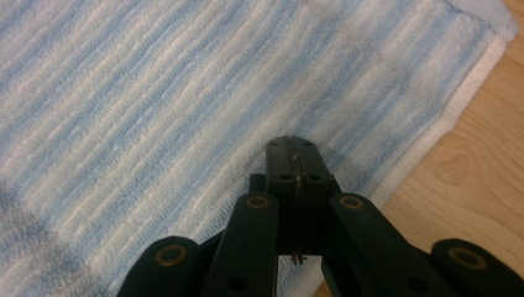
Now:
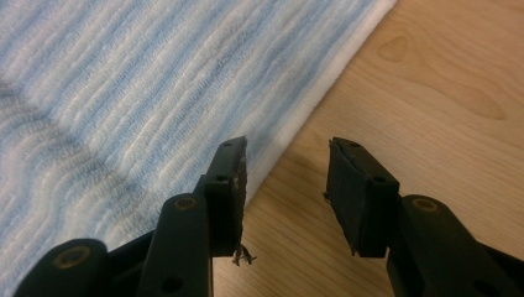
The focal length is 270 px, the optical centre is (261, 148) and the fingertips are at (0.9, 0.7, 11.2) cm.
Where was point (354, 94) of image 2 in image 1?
[406, 221]
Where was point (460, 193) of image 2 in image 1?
out of view
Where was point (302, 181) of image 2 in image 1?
out of view
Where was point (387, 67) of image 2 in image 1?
[444, 191]
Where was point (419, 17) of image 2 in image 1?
[484, 134]
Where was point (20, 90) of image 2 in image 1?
[14, 194]
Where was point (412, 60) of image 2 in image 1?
[473, 184]
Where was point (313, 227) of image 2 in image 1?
out of view
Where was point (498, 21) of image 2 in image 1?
out of view
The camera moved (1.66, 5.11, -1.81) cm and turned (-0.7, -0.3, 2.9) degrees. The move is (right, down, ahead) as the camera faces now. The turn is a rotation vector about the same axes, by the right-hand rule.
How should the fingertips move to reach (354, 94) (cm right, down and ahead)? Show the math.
Match in image 1: (406, 221)
Lens distortion: small
Corrected for the turn = (406, 221) rotated by (0.7, 0.3, -2.9) degrees = (411, 210)
Disparity in y = 210 - 94 = 116 px
Pixels from centre = 210 - 148 = 62 px
Depth = (focal length * move down - pixels from centre * move ahead) / disparity = (270 * 5.11 - 62 * (-1.81)) / 116 = (1379.7 - (-112.22)) / 116 = 1491.92 / 116 = 12.9 cm
Right of the camera = (x - centre x) * depth / focal length = (354 - 261) * 12.9 / 270 = 4.4 cm
Down from the camera = (y - centre y) * depth / focal length = (94 - 148) * 12.9 / 270 = -2.6 cm
From the fingertips = (right, down, depth) - fingertips = (4.4, -2.6, 12.9) - (0.9, 0.7, 11.2) = (3.5, -3.3, 1.7) cm
Is that point where the fingertips would close? no
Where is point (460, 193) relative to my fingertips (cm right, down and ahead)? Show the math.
Match in image 1: out of view, so can't triangulate
Depth ~ 12.0 cm
Right of the camera = (x - centre x) * depth / focal length = (460 - 261) * 12.0 / 270 = 8.8 cm
Down from the camera = (y - centre y) * depth / focal length = (193 - 148) * 12.0 / 270 = 2.0 cm
From the fingertips = (right, down, depth) - fingertips = (8.8, 2.0, 12.0) - (0.9, 0.7, 11.2) = (7.9, 1.3, 0.8) cm
Is that point where the fingertips would close? no
